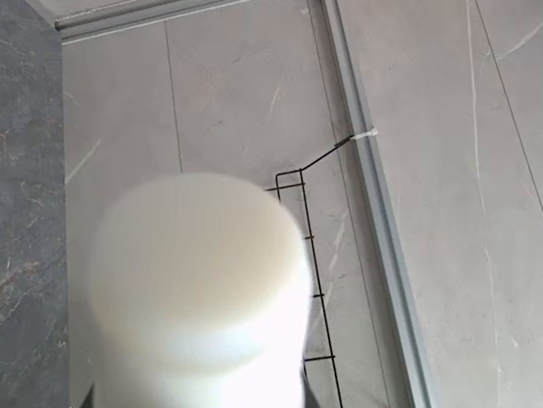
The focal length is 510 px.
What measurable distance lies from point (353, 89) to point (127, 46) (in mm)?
400

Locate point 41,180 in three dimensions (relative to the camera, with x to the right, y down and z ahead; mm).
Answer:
(-337, -32, 703)

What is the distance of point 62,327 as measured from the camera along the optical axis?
2.370 ft

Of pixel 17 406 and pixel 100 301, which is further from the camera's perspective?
pixel 17 406

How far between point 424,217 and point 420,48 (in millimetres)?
244

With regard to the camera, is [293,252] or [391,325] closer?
[293,252]

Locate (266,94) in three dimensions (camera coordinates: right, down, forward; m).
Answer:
(-0.012, -0.172, 0.822)

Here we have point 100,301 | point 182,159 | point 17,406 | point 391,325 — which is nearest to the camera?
point 100,301

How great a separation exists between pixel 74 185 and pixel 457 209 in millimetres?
599

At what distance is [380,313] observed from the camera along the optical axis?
764 millimetres

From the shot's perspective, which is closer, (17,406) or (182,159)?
(17,406)

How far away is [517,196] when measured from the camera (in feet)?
2.518

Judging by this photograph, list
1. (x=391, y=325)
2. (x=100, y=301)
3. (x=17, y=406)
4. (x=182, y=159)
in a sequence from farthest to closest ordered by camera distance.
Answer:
(x=182, y=159)
(x=391, y=325)
(x=17, y=406)
(x=100, y=301)

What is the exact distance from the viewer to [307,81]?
2.681 ft

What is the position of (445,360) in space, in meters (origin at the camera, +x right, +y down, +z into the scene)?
(0.220, 0.182, 0.753)

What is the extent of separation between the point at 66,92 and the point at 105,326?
2.955ft

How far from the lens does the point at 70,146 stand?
2.764 feet

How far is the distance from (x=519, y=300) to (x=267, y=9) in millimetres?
542

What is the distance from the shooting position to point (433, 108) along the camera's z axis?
79.4 centimetres

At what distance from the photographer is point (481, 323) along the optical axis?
754 mm

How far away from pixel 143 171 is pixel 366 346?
16.19 inches

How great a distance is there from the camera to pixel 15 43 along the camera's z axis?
655 millimetres

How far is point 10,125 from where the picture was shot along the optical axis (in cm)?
63.0
